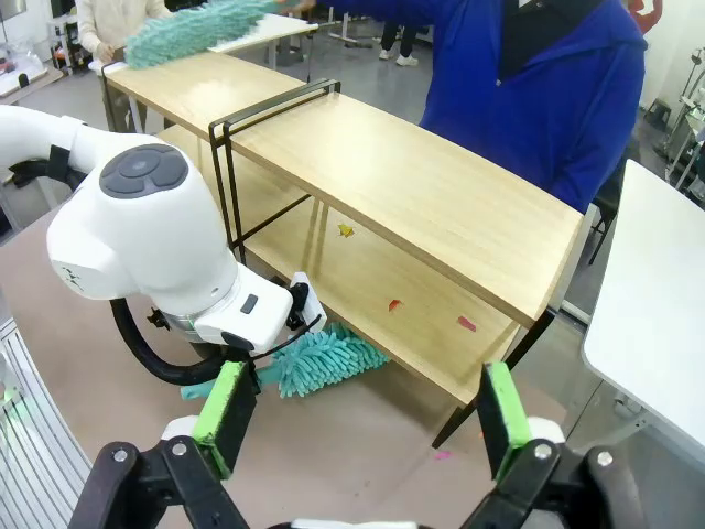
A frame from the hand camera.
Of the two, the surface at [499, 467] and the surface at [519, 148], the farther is the surface at [519, 148].
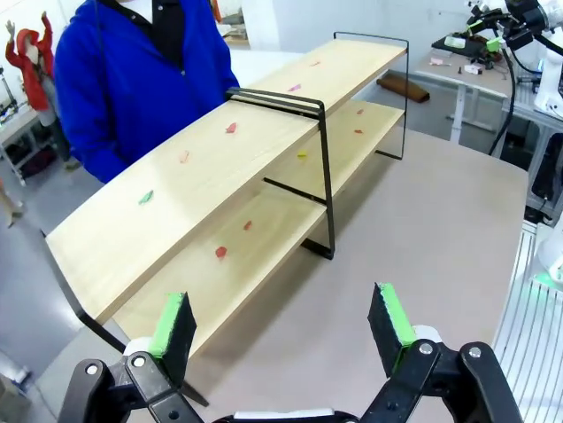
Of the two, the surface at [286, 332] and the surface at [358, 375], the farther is the surface at [286, 332].
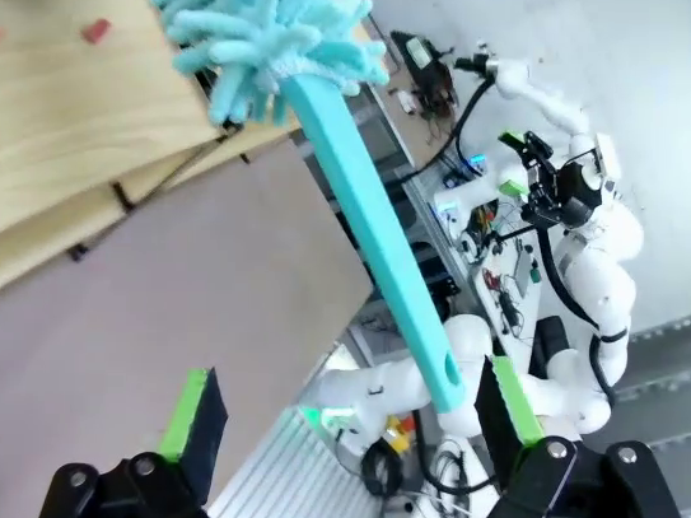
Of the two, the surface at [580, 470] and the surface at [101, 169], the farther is the surface at [101, 169].
